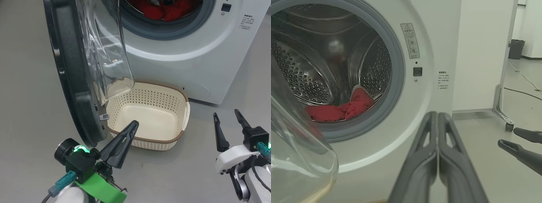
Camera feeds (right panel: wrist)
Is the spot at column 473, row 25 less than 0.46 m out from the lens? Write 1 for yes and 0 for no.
0
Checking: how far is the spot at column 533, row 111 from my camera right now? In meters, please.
Its depth is about 1.398 m.
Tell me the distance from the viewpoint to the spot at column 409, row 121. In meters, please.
Roughly 0.548 m.
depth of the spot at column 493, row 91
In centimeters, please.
Around 122.5 cm.
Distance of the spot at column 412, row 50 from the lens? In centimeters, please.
The depth is 48.3 cm.
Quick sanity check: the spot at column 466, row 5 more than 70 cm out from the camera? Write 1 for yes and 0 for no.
1
